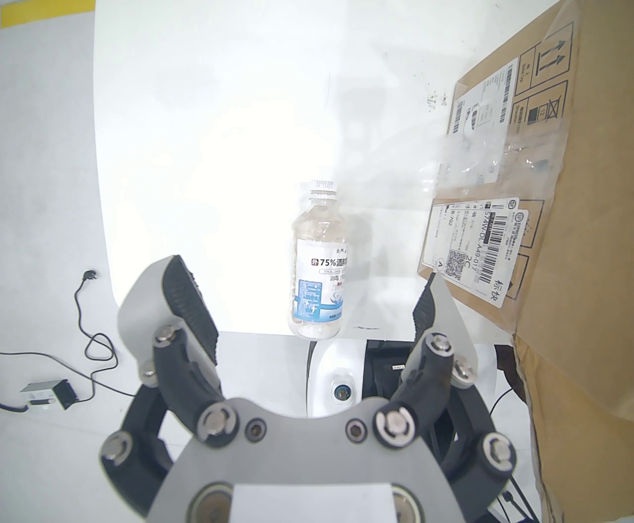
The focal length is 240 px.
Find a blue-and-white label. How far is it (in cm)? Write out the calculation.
Position in the image: (320, 267)
Endpoints: (316, 322), (323, 242)
Size in the image = sqrt((323 - 316)^2 + (322 - 242)^2) = 80 px
True size ≈ 8.9 cm
Depth = focal length * true size / size in the image = 240 * 8.9 / 80 = 26.7 cm
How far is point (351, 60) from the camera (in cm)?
25.6
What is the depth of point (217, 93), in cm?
26.3
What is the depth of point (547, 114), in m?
0.134
